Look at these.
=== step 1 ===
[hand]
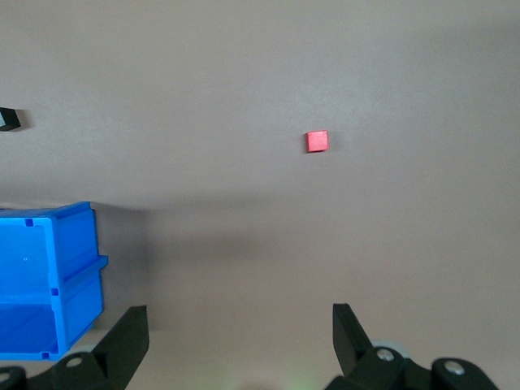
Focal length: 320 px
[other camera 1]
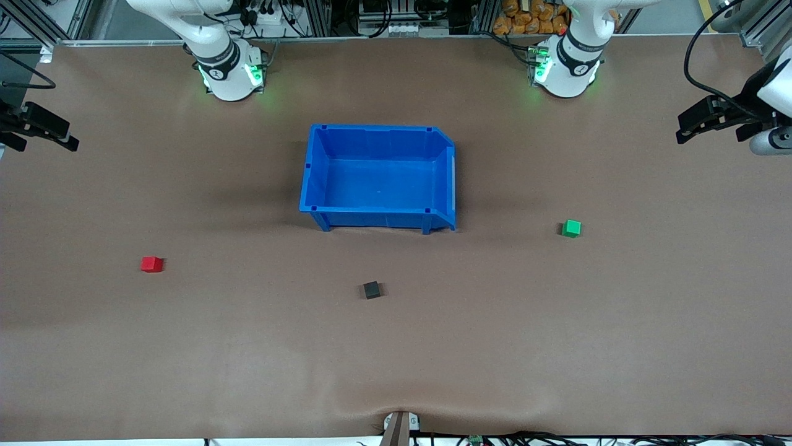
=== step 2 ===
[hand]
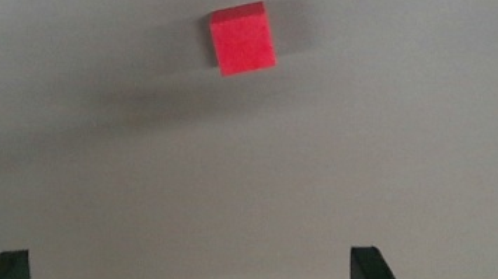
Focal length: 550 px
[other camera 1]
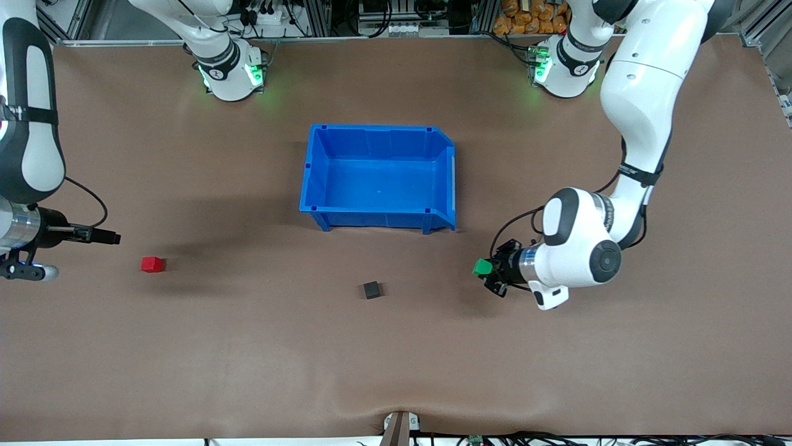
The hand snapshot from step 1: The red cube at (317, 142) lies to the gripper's right.
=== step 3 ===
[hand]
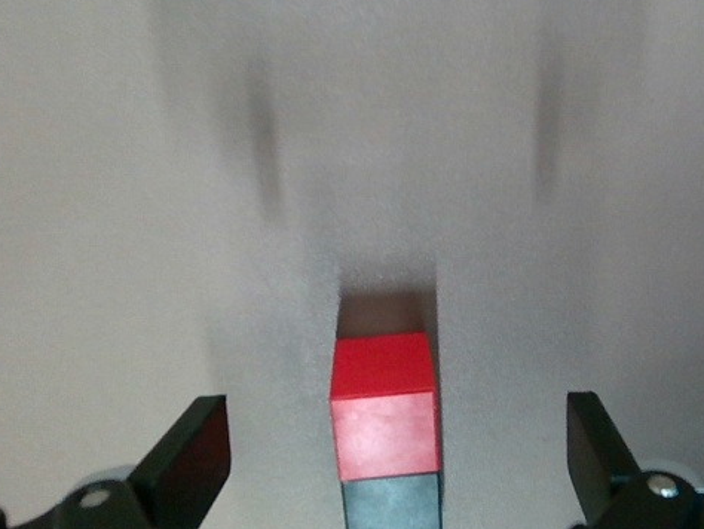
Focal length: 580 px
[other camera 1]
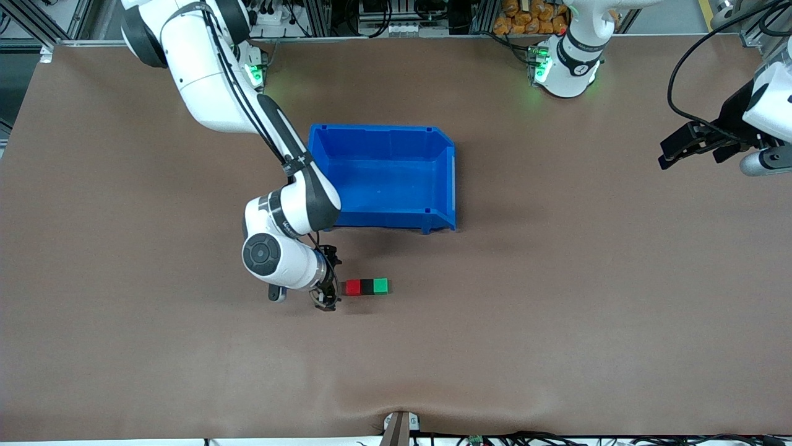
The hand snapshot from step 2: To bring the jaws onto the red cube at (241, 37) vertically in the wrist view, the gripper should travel 0.054 m up.
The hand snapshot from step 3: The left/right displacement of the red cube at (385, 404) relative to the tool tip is 0.005 m to the left.
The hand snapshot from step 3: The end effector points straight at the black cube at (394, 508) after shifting 0.003 m to the left and 0.055 m down.
